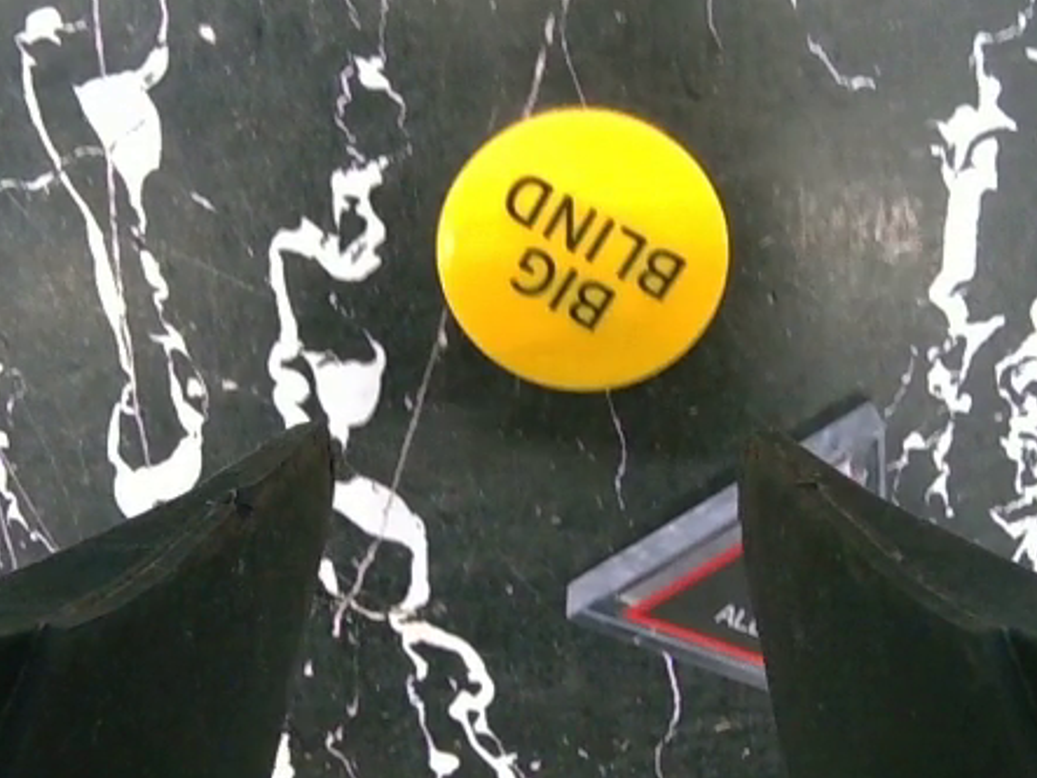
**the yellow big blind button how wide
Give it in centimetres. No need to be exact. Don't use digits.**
Five centimetres.

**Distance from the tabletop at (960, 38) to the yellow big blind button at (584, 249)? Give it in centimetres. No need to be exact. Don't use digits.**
Seven centimetres.

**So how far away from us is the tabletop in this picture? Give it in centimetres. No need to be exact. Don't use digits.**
Fifteen centimetres.

